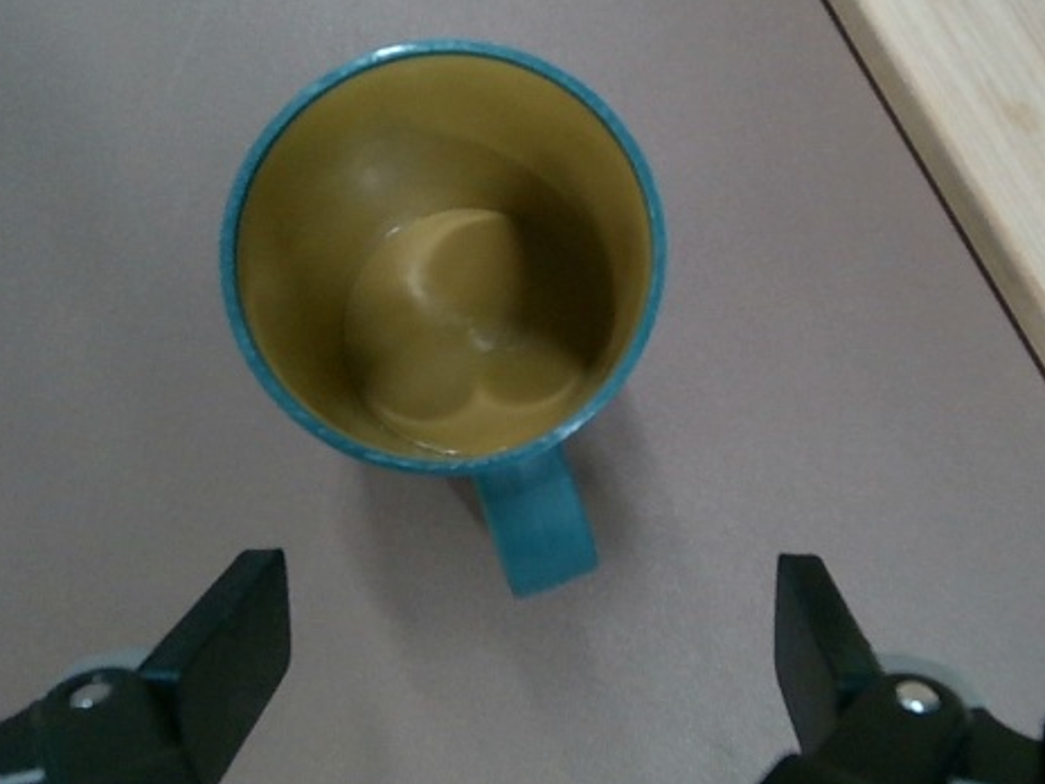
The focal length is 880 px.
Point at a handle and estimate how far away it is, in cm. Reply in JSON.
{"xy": [541, 532], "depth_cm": 16.9}
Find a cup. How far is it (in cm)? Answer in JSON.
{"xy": [447, 217], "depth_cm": 25.9}
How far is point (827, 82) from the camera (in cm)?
28.3
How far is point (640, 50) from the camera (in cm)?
28.0
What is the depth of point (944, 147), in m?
0.266
